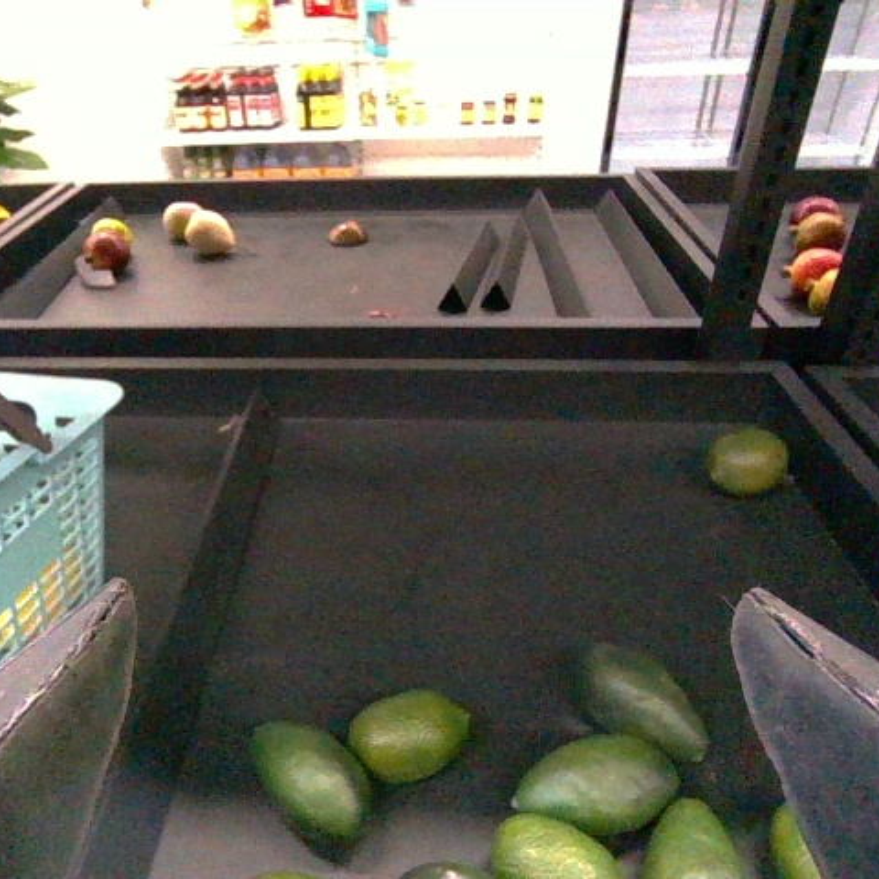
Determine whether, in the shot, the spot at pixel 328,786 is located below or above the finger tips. below
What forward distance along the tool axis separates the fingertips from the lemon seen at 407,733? 25.4 cm
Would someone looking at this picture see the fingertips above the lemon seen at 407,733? yes
